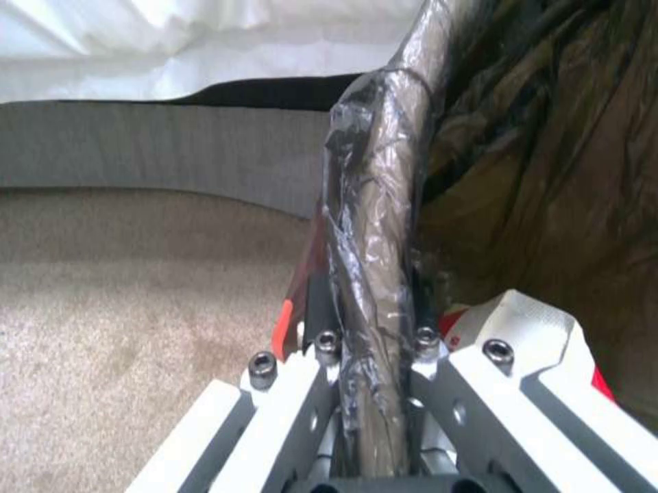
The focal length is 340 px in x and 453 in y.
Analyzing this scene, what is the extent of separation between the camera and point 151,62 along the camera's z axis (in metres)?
0.31

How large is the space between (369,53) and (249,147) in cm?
28.1

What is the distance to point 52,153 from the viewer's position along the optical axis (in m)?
0.55

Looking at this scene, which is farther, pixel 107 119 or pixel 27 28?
pixel 107 119

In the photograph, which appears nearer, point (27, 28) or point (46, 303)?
point (27, 28)

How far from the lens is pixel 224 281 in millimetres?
519

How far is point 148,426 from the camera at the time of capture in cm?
40.5

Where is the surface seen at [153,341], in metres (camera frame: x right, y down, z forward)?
(-0.241, 0.097, 0.460)

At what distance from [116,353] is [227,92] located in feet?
0.98

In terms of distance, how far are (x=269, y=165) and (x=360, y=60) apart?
0.867 ft

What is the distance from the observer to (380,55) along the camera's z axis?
0.31 metres

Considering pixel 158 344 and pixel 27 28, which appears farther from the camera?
pixel 158 344

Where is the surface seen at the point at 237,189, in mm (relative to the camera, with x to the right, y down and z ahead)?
(-159, -78, 591)

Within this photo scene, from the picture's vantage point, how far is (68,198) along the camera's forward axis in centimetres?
57.3

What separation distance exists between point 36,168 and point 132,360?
33.6 centimetres

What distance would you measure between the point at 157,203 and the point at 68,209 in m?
0.14

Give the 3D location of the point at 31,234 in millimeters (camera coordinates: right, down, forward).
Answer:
(-464, -16, 518)

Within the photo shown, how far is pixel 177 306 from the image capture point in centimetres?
49.1

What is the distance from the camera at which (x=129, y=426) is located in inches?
15.87

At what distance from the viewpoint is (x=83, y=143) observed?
21.71 inches

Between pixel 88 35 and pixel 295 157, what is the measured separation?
0.943 feet
